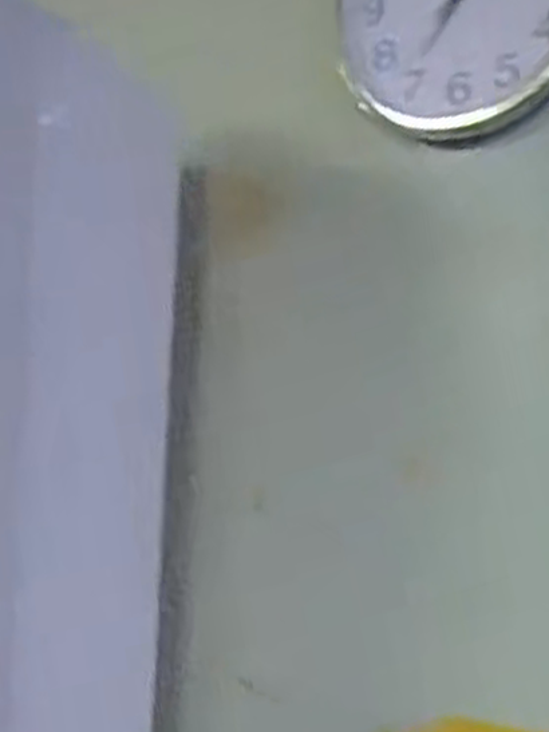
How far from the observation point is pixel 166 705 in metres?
1.303

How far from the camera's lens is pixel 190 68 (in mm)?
1329

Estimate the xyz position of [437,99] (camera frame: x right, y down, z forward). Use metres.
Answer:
(0.163, -0.260, 1.043)

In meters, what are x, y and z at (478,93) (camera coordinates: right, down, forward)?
(0.200, -0.260, 1.016)

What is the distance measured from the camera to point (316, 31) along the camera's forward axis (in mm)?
1286

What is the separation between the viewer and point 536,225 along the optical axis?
1.085 meters

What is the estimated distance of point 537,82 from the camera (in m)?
0.975

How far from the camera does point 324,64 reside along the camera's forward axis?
1288 mm

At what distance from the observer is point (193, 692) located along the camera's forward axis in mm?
1296

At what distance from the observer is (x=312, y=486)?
4.306ft

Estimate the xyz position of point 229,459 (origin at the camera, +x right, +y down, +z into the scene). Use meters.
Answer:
(-0.059, 0.129, 1.361)

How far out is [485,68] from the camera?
101.0 cm
